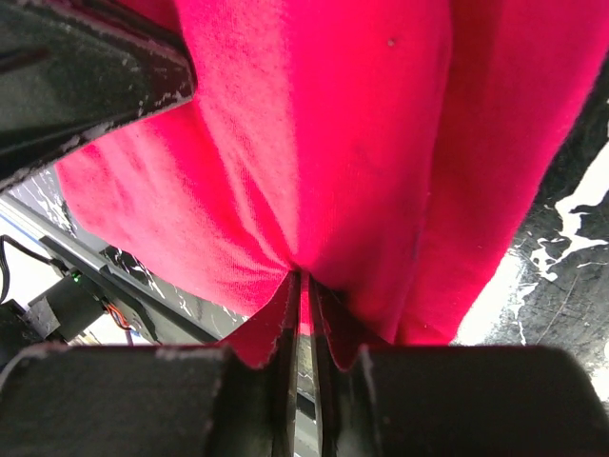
- How far would my fingertips travel in a straight line to get to the red fabric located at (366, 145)?
- 7.3 cm
